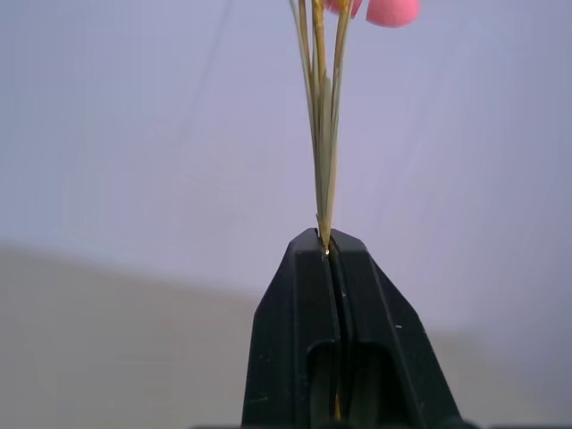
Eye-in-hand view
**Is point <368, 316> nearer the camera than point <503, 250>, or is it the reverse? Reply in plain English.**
When point <368, 316> and point <503, 250> are compared by distance to the camera, the closer is point <368, 316>.

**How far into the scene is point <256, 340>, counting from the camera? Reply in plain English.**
From where the picture was taken, point <256, 340> is about 2.5 inches away.

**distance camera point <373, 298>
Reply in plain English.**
The range from the camera to point <373, 298> is 2.7 inches.

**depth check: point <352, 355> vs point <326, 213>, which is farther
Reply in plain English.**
Between point <352, 355> and point <326, 213>, the more distant from the lens is point <326, 213>.

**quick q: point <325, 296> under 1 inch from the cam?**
No.

